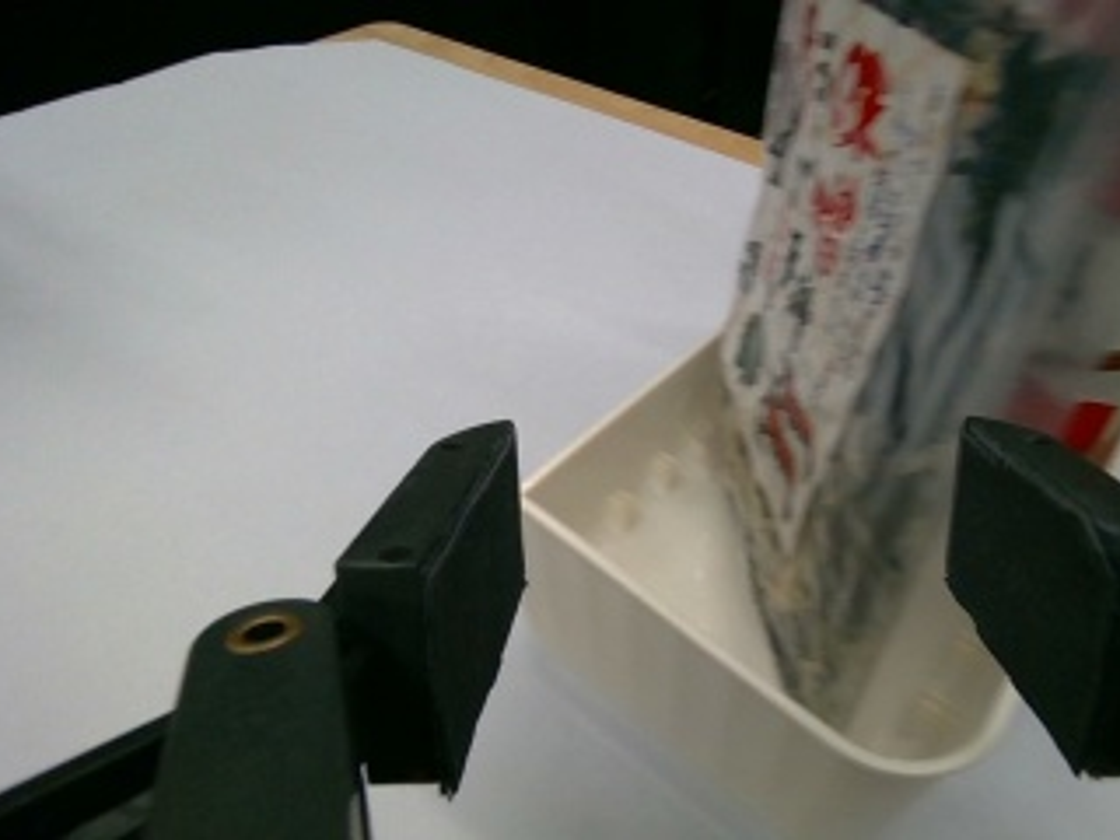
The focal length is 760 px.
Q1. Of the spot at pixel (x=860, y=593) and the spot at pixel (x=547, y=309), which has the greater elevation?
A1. spot at pixel (x=860, y=593)

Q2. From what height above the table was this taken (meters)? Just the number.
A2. 0.242

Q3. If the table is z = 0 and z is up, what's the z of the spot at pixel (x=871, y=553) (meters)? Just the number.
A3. 0.096

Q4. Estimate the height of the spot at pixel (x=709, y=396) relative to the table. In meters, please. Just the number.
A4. 0.031

